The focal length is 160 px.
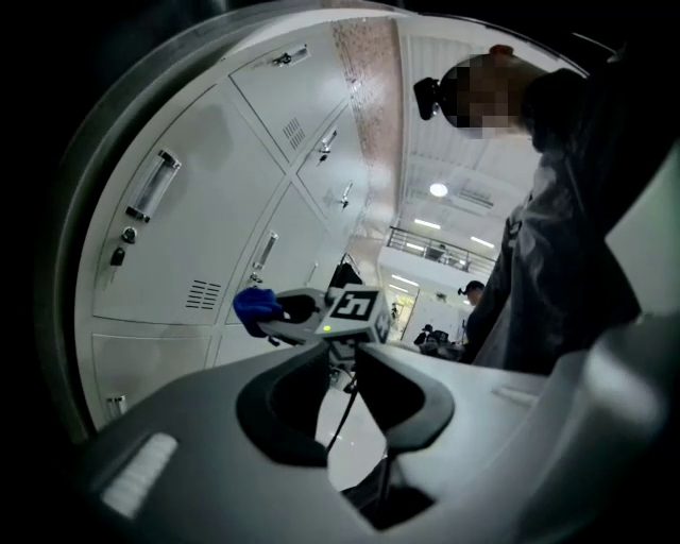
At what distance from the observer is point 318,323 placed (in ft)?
0.705

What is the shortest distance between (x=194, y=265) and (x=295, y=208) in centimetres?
31.1

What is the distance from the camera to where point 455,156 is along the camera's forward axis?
3195 mm

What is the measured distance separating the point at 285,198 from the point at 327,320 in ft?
1.190

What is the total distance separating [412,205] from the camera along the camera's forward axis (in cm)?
510.3

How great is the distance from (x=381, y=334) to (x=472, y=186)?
5.832m

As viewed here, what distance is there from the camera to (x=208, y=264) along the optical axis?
265 millimetres

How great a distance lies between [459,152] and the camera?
9.964ft

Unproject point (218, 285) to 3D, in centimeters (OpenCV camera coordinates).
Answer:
(-26.9, 3.3, 29.8)

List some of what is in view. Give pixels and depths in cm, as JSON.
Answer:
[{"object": "cloth", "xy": [256, 307], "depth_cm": 21.3}]

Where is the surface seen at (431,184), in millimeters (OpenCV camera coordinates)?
(2744, -2630, 4204)

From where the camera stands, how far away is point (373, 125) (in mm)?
1635

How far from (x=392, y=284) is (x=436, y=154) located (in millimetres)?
4168

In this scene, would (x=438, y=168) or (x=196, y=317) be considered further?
(x=438, y=168)

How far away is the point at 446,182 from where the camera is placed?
12.966ft

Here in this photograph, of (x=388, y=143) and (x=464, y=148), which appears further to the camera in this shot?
(x=464, y=148)

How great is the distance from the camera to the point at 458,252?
16.928 feet

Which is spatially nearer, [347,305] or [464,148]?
[347,305]
